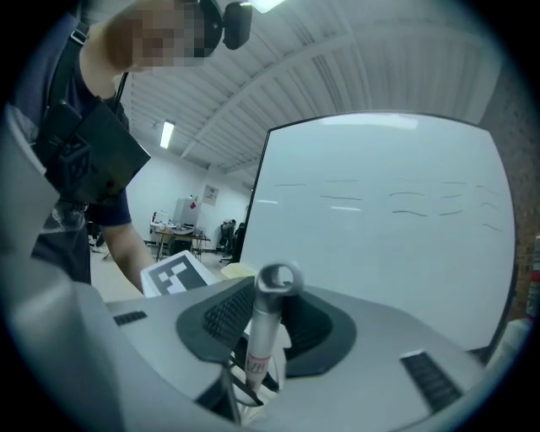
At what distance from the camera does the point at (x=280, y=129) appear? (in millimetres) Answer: roughly 603 millimetres
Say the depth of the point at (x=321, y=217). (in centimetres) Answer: roughly 39.8 centimetres
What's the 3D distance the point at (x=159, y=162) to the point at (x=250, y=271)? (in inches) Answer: roughly 165.2 inches
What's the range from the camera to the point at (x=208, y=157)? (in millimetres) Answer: roughly 3465 millimetres
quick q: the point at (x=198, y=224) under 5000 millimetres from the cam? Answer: yes
